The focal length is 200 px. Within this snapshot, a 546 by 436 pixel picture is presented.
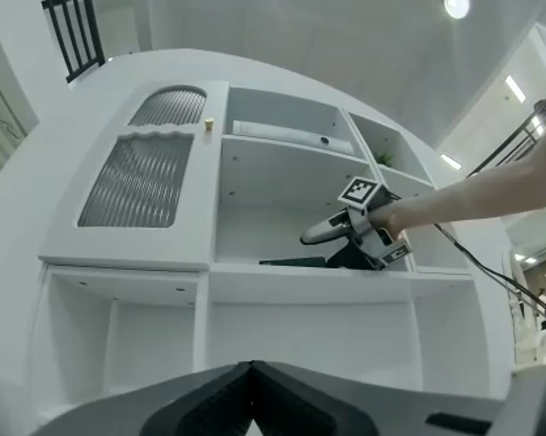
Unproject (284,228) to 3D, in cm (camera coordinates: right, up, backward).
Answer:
(3.7, -3.2, -62.6)

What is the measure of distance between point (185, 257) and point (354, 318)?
0.50 meters

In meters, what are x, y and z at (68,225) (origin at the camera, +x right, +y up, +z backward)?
(-0.332, 0.005, -0.229)

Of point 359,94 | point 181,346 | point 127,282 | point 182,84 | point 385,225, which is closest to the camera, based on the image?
point 127,282

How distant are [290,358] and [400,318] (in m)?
0.41

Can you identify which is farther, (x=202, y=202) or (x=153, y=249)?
(x=202, y=202)

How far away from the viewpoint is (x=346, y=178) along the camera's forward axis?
56.7 centimetres

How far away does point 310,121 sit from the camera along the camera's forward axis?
0.74m

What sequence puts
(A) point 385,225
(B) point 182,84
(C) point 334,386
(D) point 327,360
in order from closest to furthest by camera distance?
(C) point 334,386 → (A) point 385,225 → (D) point 327,360 → (B) point 182,84

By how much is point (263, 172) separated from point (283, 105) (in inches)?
12.81

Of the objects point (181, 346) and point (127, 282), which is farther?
point (181, 346)

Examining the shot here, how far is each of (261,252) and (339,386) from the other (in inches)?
19.72

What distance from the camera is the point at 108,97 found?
89.5cm

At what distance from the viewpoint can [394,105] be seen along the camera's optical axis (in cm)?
320.8

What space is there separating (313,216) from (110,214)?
1.907ft

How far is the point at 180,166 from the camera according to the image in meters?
0.35

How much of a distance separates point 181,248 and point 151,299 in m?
0.20

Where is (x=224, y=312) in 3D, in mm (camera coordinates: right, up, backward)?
(-116, -228, -433)

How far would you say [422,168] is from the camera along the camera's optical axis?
63.8cm

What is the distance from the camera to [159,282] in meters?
0.24

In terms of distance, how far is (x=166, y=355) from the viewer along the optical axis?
0.34 metres

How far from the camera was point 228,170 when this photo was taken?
0.52 meters

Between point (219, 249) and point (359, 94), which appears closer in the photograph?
point (219, 249)
